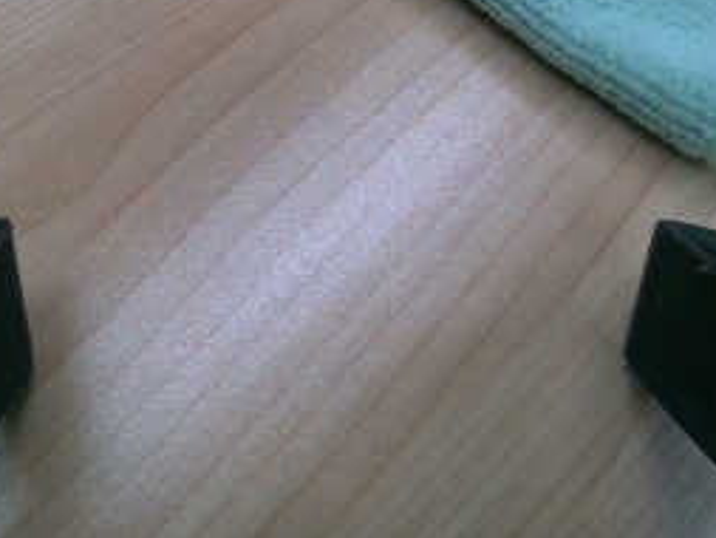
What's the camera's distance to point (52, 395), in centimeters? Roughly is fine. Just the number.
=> 9
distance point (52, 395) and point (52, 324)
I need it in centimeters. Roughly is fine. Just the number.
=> 1
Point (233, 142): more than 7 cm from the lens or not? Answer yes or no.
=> yes
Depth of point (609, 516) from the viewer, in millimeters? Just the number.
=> 94
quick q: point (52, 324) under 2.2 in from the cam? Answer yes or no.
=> no
